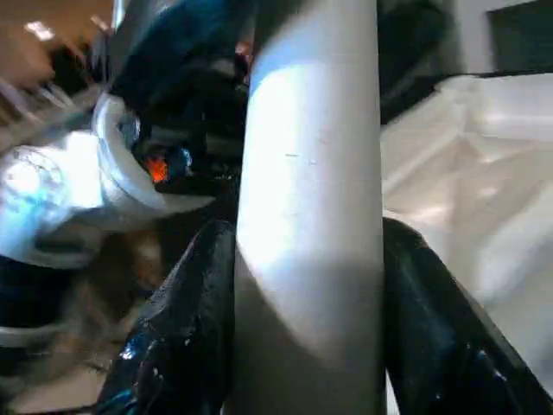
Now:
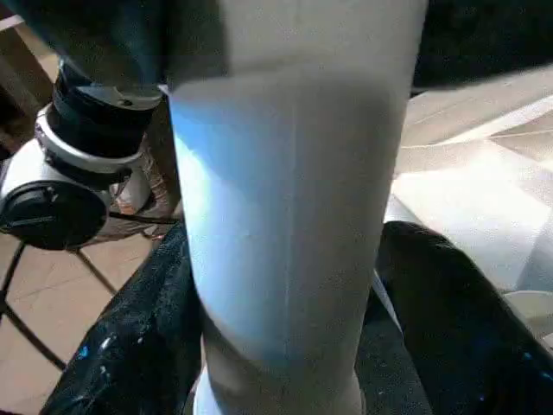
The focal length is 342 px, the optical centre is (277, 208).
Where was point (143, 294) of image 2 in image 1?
on the gripper
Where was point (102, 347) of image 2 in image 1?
on the gripper
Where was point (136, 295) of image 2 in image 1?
on the gripper
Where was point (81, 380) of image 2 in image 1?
on the gripper
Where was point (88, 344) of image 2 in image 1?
on the gripper
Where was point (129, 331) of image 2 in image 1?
on the gripper
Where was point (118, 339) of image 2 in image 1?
on the gripper
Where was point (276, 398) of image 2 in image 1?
out of view
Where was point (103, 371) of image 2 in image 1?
on the gripper
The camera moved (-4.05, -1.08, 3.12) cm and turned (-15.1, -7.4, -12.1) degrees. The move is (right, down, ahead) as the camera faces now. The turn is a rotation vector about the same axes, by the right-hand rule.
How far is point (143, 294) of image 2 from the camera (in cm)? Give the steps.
Match in image 1: it moves with the camera, so can't triangulate
Depth ≈ 6.9 cm
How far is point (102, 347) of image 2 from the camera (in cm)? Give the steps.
Match in image 1: it moves with the camera, so can't triangulate
Depth ≈ 5.9 cm
